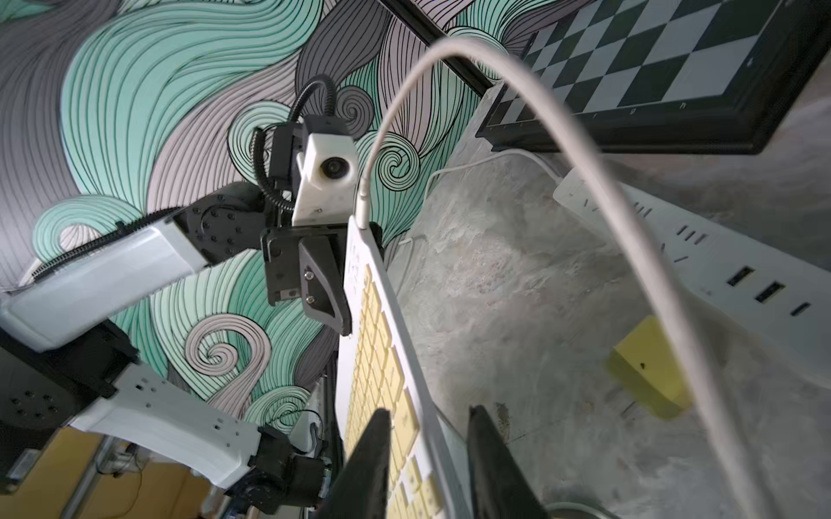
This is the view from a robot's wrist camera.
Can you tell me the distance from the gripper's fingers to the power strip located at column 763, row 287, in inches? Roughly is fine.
7
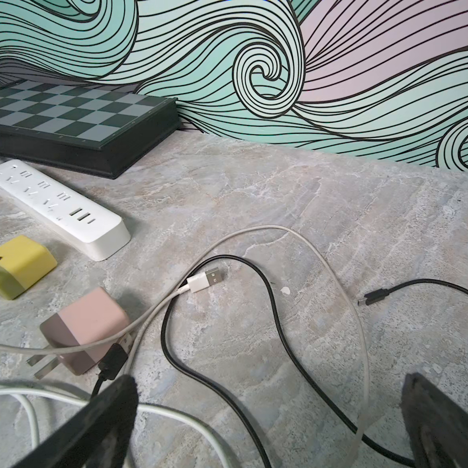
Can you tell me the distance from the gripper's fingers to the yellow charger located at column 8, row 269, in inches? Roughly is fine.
10
